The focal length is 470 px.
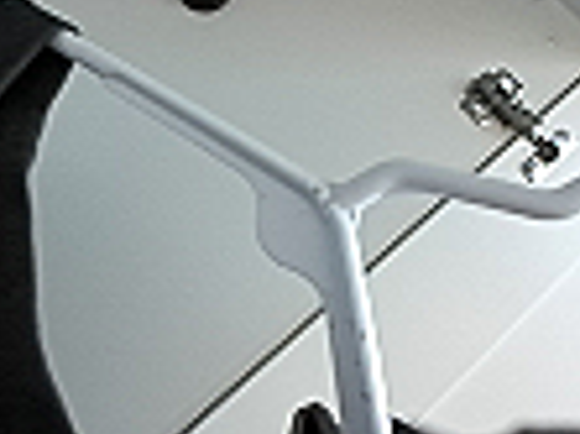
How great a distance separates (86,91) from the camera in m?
0.338

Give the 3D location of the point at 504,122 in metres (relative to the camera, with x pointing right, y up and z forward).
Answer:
(0.159, 0.070, 0.364)

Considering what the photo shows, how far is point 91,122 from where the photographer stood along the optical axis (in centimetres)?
33.1

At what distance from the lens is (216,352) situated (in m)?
0.322

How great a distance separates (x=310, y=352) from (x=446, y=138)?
0.609 ft

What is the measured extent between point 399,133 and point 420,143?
17mm

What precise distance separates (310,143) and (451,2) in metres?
0.159

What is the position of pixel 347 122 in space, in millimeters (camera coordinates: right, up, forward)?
(41, 69, 349)

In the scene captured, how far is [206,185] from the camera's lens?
13.32 inches

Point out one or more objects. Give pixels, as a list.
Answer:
- hanger (342,232)

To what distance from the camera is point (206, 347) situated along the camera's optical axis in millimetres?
321

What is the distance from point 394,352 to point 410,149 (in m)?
0.152

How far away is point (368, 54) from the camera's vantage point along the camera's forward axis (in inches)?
14.13

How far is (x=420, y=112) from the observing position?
0.357 m

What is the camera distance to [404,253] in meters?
0.362
